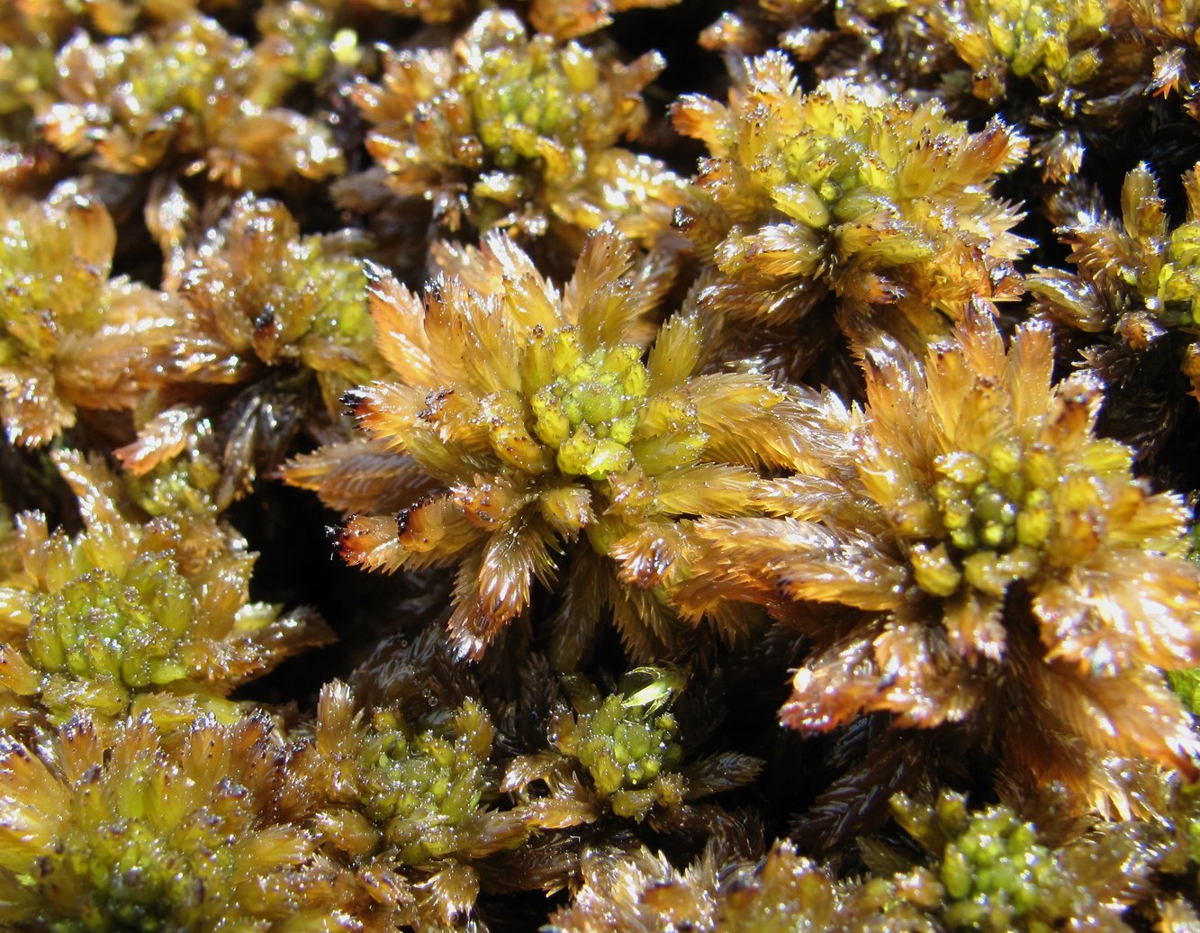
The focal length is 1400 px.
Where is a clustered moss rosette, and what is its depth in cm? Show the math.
Location: (547, 443)
Edge pixels: (299, 457), (799, 454)
Size in the image = sqrt((799 - 299)**2 + (457 - 454)**2) = 500 px
Physical size ~ 1.8 cm
Depth = focal length * physical size / size in the image = 1400 * 1.8 / 500 = 5.0 cm
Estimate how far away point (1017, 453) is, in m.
0.04
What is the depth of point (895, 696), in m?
0.04
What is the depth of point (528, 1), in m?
0.07
